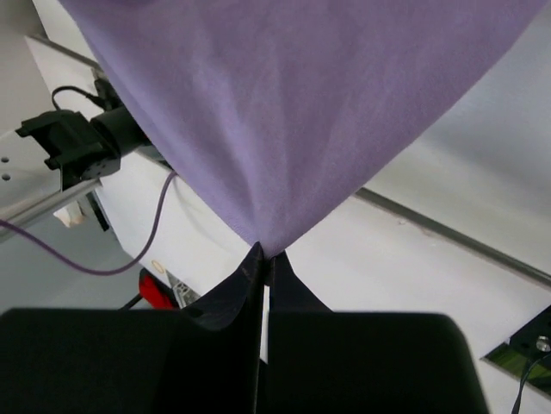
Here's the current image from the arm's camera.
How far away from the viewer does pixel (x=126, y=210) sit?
~753mm
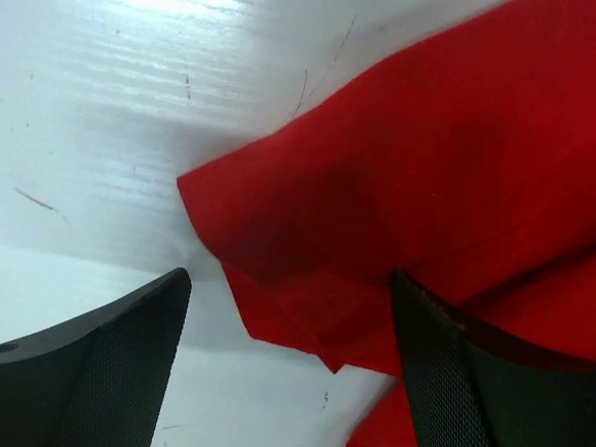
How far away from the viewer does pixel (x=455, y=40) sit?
~113mm
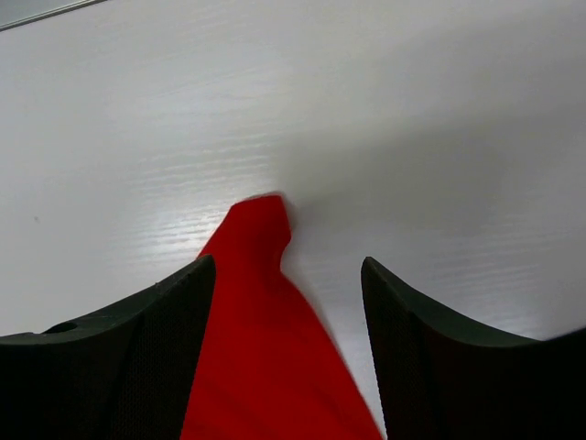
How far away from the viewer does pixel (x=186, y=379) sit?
~114mm
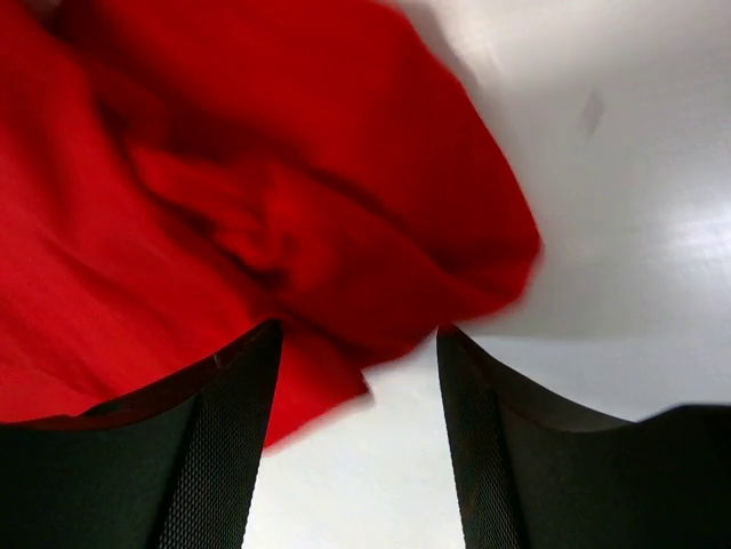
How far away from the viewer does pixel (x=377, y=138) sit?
~120mm
